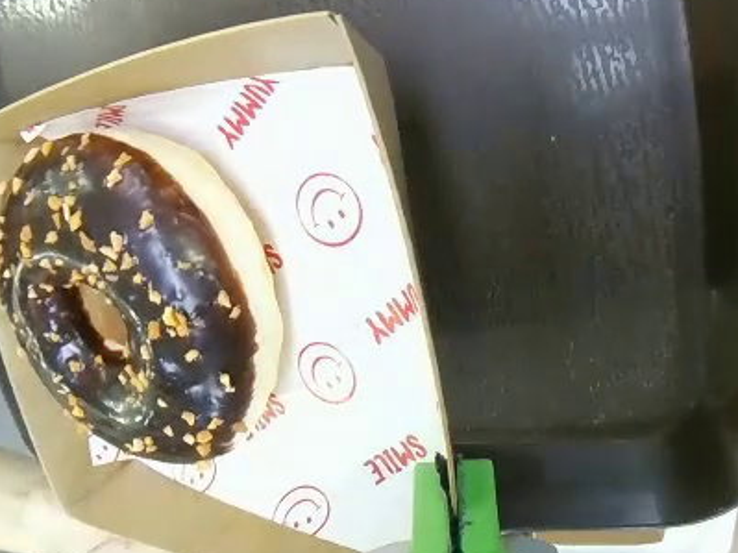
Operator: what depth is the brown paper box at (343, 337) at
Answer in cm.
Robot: The brown paper box at (343, 337) sits about 15.0 cm away.
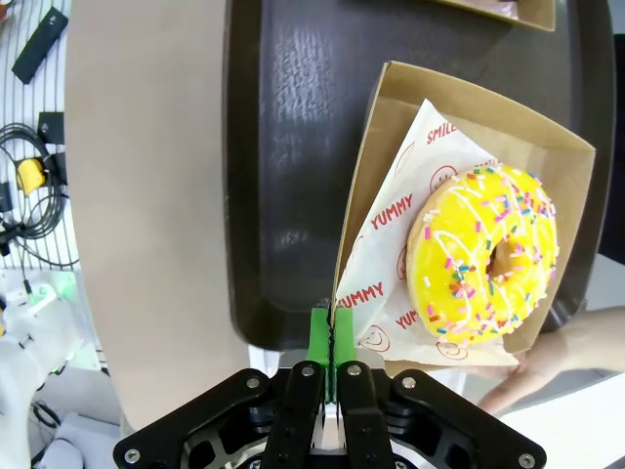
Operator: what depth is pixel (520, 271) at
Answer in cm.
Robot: Pixel (520, 271) sits about 15.3 cm away.
